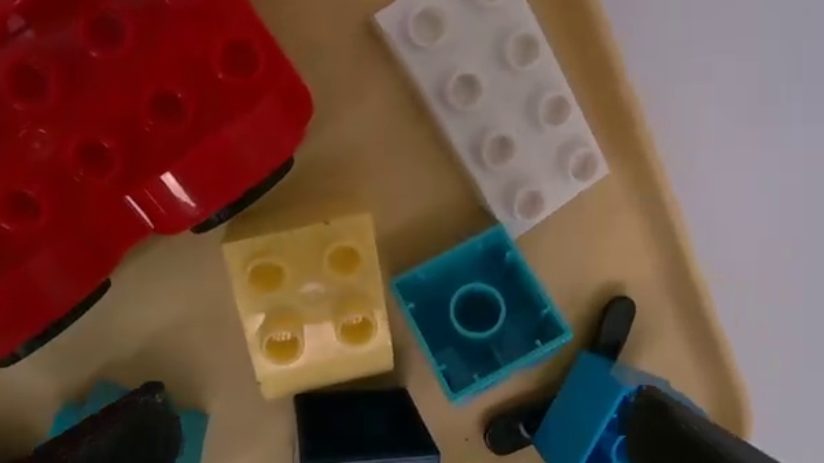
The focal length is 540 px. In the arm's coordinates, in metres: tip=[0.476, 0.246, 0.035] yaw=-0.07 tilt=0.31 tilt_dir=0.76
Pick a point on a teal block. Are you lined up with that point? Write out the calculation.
Teal block: at (484, 311)
Where the gripper would land: (368, 337)
Offset right in the picture ≈ 0.029 m
Offset up in the picture ≈ 0.002 m
Picture right, in the arm's axes = (cos(yaw), sin(yaw)) = (cos(-0.07), sin(-0.07)) = (0.998, -0.070)
Picture up, in the arm's axes = (-sin(yaw), cos(yaw)) = (0.070, 0.998)
Move = offset right × picture right + offset up × picture up = 0.029 × (0.998, -0.070) + 0.002 × (0.070, 0.998) = (0.029, 0.000) m
Goal = tip + move = (0.476, 0.246) + (0.029, 0.000) = (0.505, 0.246) m
Length of the move = √(0.029² + 0.000²) = 0.029 m
Lined up (within 0.02 m)? 0.029 ≥ 0.02, so no
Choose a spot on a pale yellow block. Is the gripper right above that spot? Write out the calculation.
Pale yellow block: at (327, 345)
Where the gripper would land: (368, 337)
Offset right in the picture ≈ -0.010 m
Offset up in the picture ≈ -0.002 m
Picture right, in the arm's axes = (cos(yaw), sin(yaw)) = (cos(-0.07), sin(-0.07)) = (0.998, -0.070)
Picture up, in the arm's axes = (-sin(yaw), cos(yaw)) = (0.070, 0.998)
Move = offset right × picture right + offset up × picture up = -0.010 × (0.998, -0.070) + (-0.002) × (0.070, 0.998) = (-0.010, -0.001) m
Goal = tip + move = (0.476, 0.246) + (-0.010, -0.001) = (0.466, 0.245) m
Length of the move = √((-0.010)² + (-0.001)²) = 0.010 m
Lined up (within 0.02 m)? 0.010 < 0.02, so yes
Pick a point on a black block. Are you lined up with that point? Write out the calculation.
Black block: at (367, 449)
Where the gripper would land: (368, 337)
Offset right in the picture ≈ -0.002 m
Offset up in the picture ≈ -0.026 m
Picture right, in the arm's axes = (cos(yaw), sin(yaw)) = (cos(-0.07), sin(-0.07)) = (0.998, -0.070)
Picture up, in the arm's axes = (-sin(yaw), cos(yaw)) = (0.070, 0.998)
Move = offset right × picture right + offset up × picture up = -0.002 × (0.998, -0.070) + (-0.026) × (0.070, 0.998) = (-0.004, -0.026) m
Goal = tip + move = (0.476, 0.246) + (-0.004, -0.026) = (0.472, 0.220) m
Length of the move = √((-0.004)² + (-0.026)²) = 0.026 m
Lined up (within 0.02 m)? 0.026 ≥ 0.02, so no
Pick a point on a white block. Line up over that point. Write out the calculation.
White block: at (496, 94)
Where the gripper would land: (368, 337)
Offset right in the picture ≈ 0.033 m
Offset up in the picture ≈ 0.055 m
Picture right, in the arm's axes = (cos(yaw), sin(yaw)) = (cos(-0.07), sin(-0.07)) = (0.998, -0.070)
Picture up, in the arm's axes = (-sin(yaw), cos(yaw)) = (0.070, 0.998)
Move = offset right × picture right + offset up × picture up = 0.033 × (0.998, -0.070) + 0.055 × (0.070, 0.998) = (0.037, 0.053) m
Goal = tip + move = (0.476, 0.246) + (0.037, 0.053) = (0.513, 0.299) m
Length of the move = √(0.037² + 0.053²) = 0.065 m
Lined up to begin with (within 0.02 m)? 0.065 ≥ 0.02, so no
